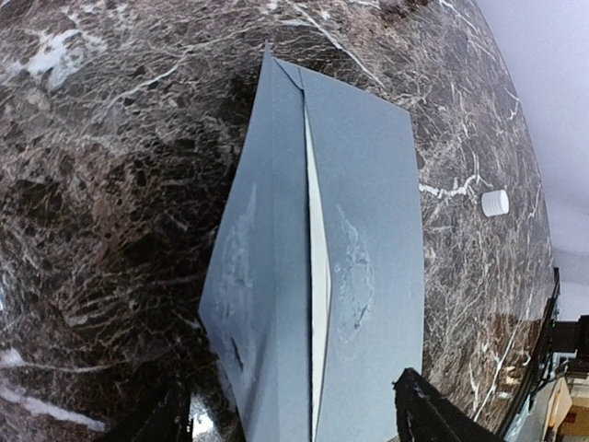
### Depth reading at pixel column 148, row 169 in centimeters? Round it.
The z-distance from the camera to pixel column 148, row 169 is 11 cm.

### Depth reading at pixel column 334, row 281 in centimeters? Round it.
The z-distance from the camera to pixel column 334, row 281 is 15 cm.

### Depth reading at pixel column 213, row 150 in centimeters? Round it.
The z-distance from the camera to pixel column 213, row 150 is 12 cm.

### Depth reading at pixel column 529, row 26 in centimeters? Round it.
The z-distance from the camera to pixel column 529, row 26 is 44 cm.

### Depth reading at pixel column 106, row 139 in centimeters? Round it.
The z-distance from the camera to pixel column 106, row 139 is 10 cm.

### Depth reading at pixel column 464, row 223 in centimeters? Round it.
The z-distance from the camera to pixel column 464, row 223 is 24 cm.

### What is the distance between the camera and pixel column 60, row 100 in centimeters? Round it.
Pixel column 60, row 100 has a depth from the camera of 9 cm.

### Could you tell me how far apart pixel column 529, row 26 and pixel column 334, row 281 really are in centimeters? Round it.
As the crow flies, pixel column 529, row 26 to pixel column 334, row 281 is 73 cm.

